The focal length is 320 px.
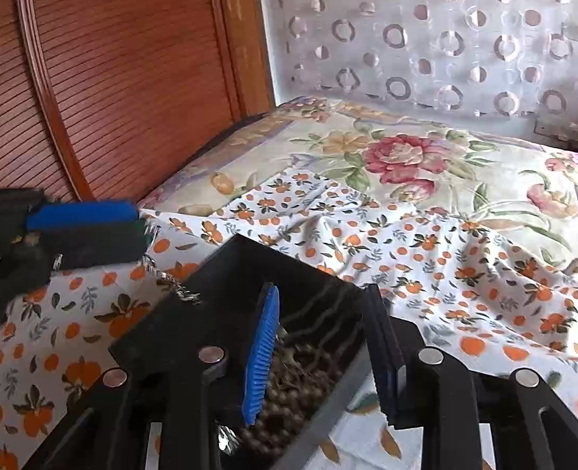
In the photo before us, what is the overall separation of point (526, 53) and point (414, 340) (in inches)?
72.64

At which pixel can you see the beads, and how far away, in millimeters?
(290, 385), 183 millimeters

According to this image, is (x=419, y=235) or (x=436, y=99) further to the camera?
(x=436, y=99)

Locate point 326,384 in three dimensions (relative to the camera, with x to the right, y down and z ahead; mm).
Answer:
(20, 88, 175)

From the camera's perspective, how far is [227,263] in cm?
23.7

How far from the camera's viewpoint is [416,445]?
0.497 ft

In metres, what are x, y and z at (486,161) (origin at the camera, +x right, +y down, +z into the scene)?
(0.588, -0.215, 0.825)

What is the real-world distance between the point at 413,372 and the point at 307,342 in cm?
12.7

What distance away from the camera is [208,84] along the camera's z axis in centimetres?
107.5

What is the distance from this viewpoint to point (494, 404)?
0.061m

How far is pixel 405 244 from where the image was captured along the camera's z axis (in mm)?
640

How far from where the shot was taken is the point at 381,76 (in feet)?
5.623

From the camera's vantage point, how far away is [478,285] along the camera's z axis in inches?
20.23

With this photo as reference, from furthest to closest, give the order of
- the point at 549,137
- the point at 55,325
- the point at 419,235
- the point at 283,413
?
the point at 549,137
the point at 419,235
the point at 55,325
the point at 283,413

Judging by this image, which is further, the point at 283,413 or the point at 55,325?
the point at 55,325

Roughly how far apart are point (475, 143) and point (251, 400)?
1.089 metres

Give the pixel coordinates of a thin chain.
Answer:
[172, 278]

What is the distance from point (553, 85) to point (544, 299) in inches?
59.53

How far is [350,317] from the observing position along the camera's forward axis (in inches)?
7.12
